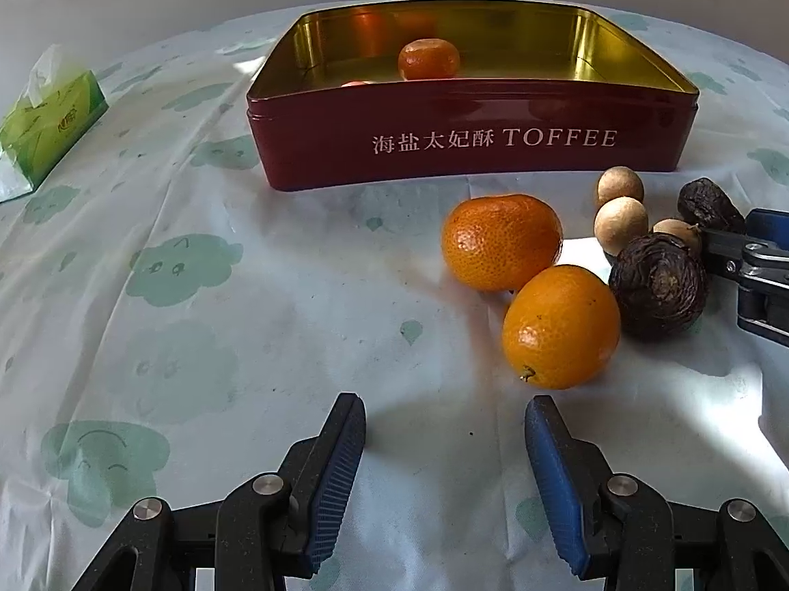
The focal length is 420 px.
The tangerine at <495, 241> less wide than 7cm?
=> Yes.
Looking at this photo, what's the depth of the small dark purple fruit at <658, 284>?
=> 13.3cm, roughly.
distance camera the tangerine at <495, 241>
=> Roughly 13.3cm from the viewpoint.
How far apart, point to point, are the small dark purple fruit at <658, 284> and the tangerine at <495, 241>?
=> My estimate is 6.0cm.
